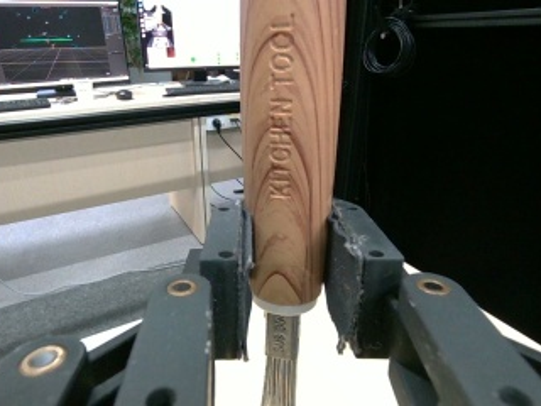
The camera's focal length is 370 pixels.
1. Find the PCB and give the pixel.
not in frame
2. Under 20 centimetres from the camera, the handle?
yes
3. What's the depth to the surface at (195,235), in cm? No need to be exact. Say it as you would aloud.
one hundred ninety-seven centimetres
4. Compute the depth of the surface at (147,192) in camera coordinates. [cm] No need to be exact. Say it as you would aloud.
one hundred sixty-three centimetres
